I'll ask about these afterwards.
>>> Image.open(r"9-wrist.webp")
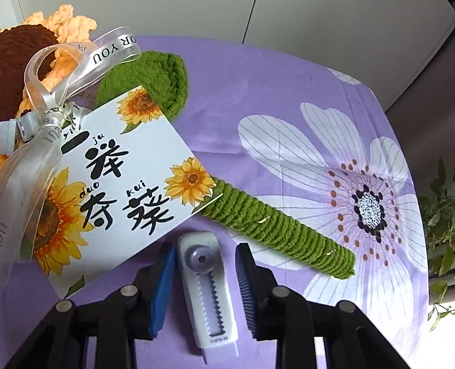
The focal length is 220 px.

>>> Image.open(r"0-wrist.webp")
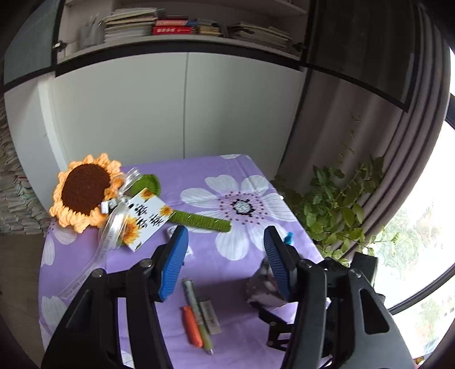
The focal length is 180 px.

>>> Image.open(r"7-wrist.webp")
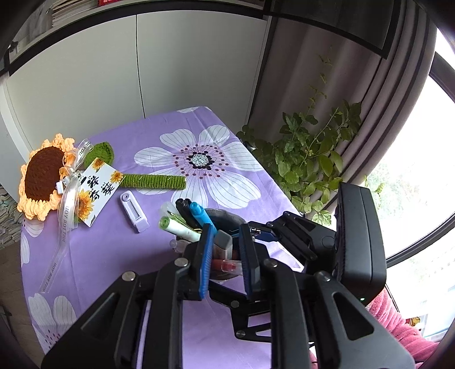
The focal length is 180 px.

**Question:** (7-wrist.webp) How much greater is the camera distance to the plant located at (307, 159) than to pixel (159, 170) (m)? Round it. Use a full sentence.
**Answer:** Relative to the camera, the plant located at (307, 159) is deeper than pixel (159, 170) by 0.25 m.

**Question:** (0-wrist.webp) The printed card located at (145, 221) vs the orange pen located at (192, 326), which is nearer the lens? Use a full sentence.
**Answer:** Looking at the printed card located at (145, 221) and the orange pen located at (192, 326), what sits nearer the lens is the orange pen.

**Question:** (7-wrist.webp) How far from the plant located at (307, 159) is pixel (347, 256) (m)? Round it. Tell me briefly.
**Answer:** Straight-line distance, pixel (347, 256) to the plant located at (307, 159): 0.56 m.

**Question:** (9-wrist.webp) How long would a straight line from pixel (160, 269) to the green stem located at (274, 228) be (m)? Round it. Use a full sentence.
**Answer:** A string stretched from pixel (160, 269) to the green stem located at (274, 228) would measure 0.07 m.

